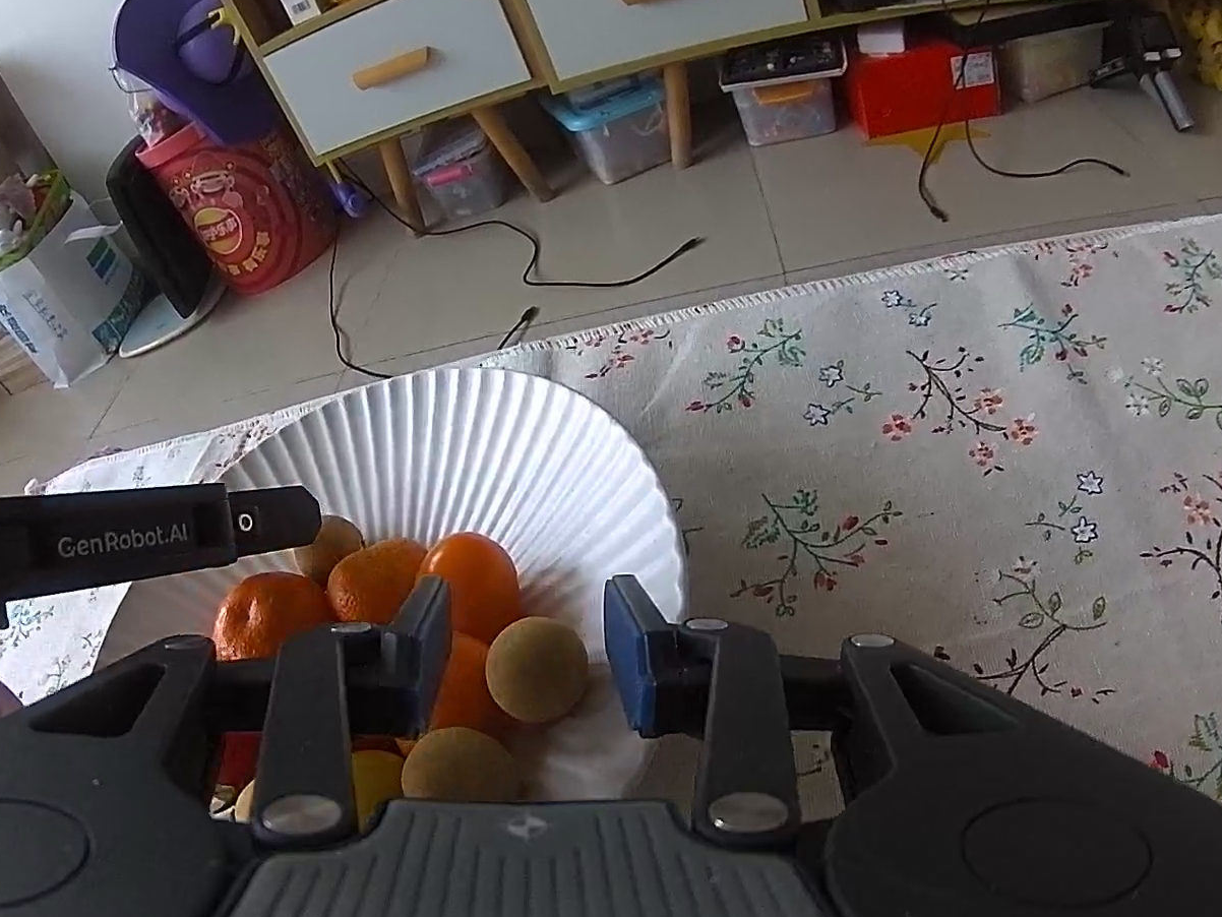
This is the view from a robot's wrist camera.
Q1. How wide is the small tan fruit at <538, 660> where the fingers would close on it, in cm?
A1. About 2.3 centimetres.

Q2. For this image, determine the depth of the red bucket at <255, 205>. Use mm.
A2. About 1216 millimetres.

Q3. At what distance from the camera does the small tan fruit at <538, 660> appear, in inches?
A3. About 6.4 inches.

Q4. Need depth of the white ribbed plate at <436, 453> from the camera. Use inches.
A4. About 10.3 inches.

